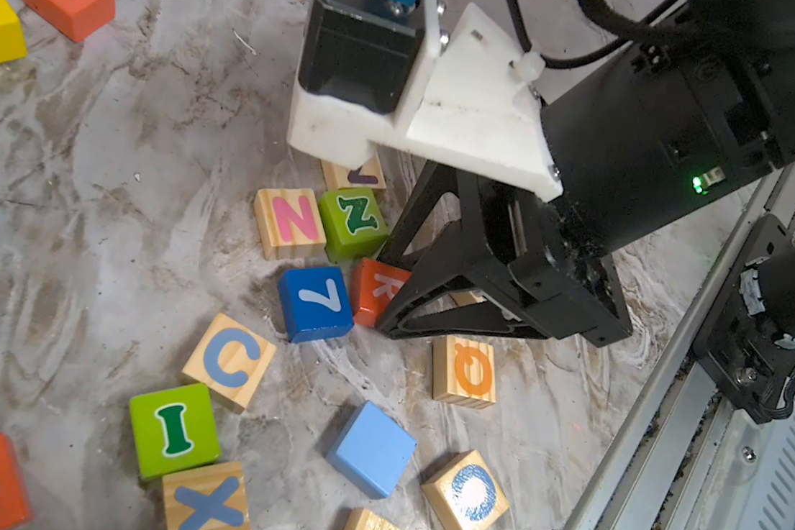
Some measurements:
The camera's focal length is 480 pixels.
How far back from the lens is the plain light blue block near 373,451 in mm? No need to be exact. Format: JSON Answer: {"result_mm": 214}
Any idea how wide the plain light blue block near 373,451 is in mm? No need to be exact. Format: JSON Answer: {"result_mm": 32}
